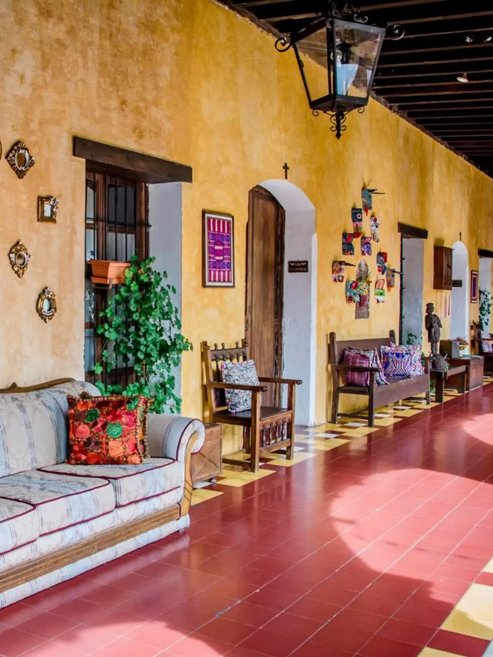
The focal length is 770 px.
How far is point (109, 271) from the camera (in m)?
5.641
